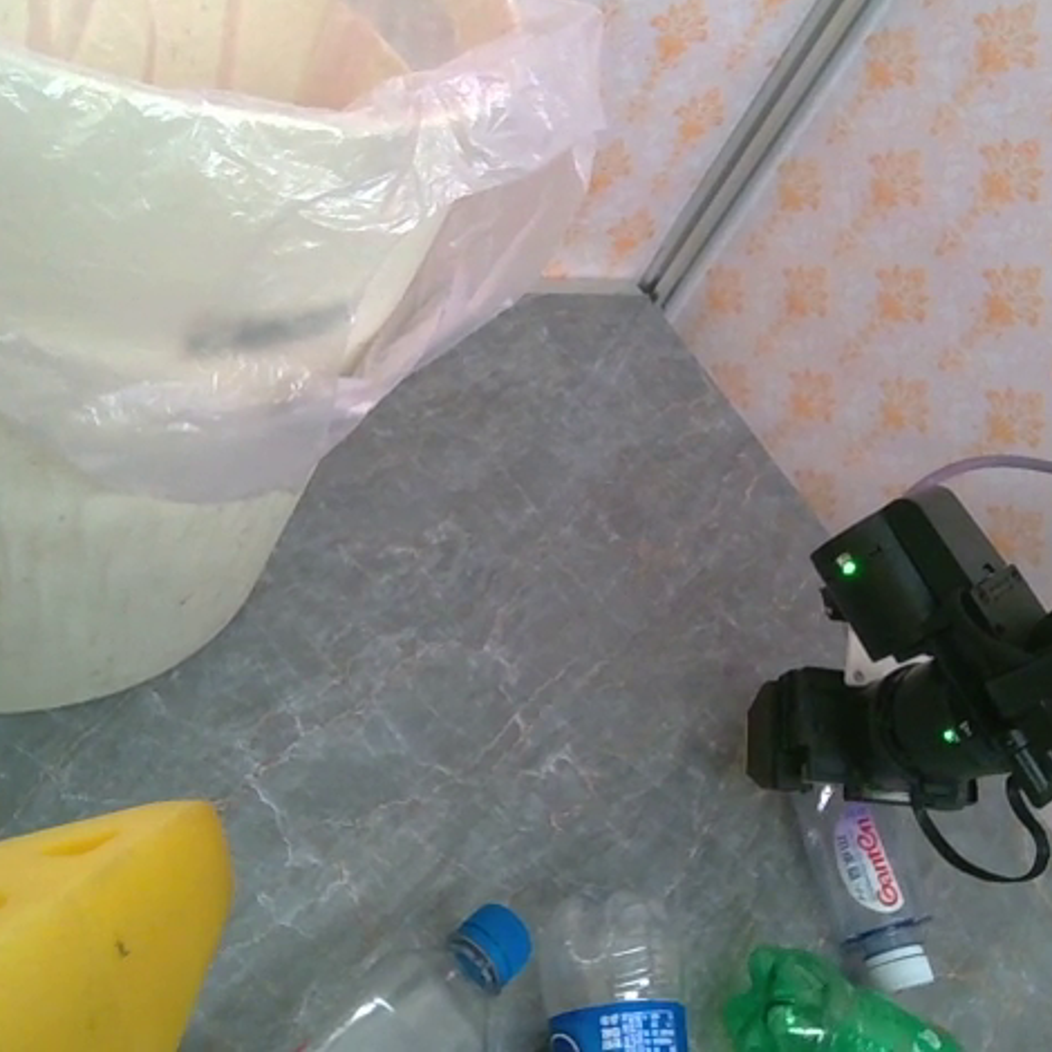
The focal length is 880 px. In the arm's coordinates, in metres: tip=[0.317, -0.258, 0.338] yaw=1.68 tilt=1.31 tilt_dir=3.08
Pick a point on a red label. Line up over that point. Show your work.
Red label: pixel (876, 862)
Where the gripper would land: below the picture
Offset right in the picture ≈ 0.300 m
Offset up in the picture ≈ 0.171 m
Picture right, in the arm's axes = (cos(yaw), sin(yaw)) = (cos(1.68), sin(1.68)) = (-0.109, 0.994)
Picture up, in the arm's axes = (-sin(yaw), cos(yaw)) = (-0.994, -0.109)
Move = offset right × picture right + offset up × picture up = 0.300 × (-0.109, 0.994) + 0.171 × (-0.994, -0.109) = (-0.203, 0.280) m
Goal = tip + move = (0.317, -0.258) + (-0.203, 0.280) = (0.114, 0.022) m
Distance to move = √((-0.203)² + 0.280²) = 0.346 m
Lined up before moving (within 0.02 m)? 0.346 ≥ 0.02, so no
